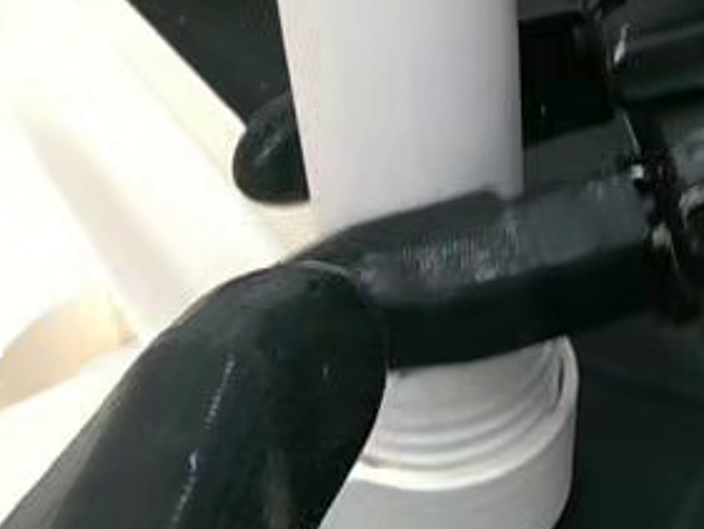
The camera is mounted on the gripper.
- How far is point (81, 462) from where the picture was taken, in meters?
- 0.067 meters
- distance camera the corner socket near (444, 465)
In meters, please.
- 0.206 meters
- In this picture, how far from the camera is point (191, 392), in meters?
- 0.072 meters
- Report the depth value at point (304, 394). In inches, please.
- 3.3 inches
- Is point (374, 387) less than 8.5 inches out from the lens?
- yes
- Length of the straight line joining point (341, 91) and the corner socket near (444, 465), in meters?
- 0.088 meters
